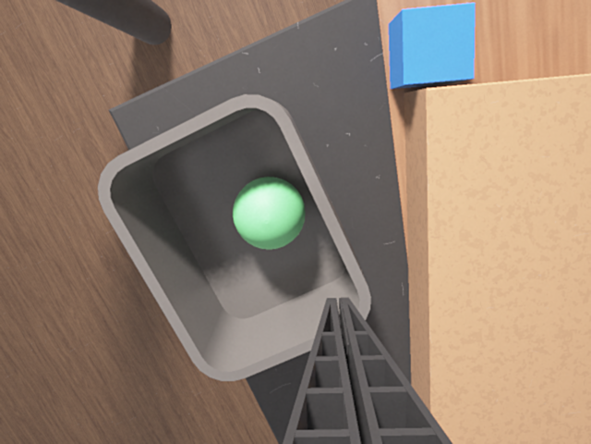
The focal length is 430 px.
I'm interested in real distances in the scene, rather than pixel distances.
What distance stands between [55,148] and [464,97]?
46.53 inches

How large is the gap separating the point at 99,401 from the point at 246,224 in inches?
53.23

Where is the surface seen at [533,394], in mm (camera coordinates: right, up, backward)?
(131, -95, -238)

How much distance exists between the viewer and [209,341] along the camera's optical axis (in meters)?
0.234

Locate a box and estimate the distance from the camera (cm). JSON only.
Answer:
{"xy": [501, 258], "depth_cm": 22.0}

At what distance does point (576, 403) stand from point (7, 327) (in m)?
1.444

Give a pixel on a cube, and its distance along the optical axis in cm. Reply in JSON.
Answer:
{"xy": [432, 45], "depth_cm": 20.7}

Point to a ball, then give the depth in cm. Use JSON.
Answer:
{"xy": [269, 213], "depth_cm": 22.0}

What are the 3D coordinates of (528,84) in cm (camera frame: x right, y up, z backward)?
(10.7, 6.3, -19.9)

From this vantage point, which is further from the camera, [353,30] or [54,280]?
[54,280]

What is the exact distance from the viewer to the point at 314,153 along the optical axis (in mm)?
254

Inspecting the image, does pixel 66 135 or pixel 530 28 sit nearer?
pixel 530 28

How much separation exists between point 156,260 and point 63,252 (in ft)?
3.764

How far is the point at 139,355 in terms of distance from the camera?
128.1 centimetres

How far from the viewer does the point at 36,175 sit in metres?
1.155

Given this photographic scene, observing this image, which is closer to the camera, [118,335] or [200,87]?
[200,87]

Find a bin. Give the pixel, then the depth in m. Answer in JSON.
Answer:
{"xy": [204, 252], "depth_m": 0.267}

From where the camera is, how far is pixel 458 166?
209 mm

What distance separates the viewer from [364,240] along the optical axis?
0.875 feet

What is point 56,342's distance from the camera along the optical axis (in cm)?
127.4

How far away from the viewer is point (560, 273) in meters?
0.221
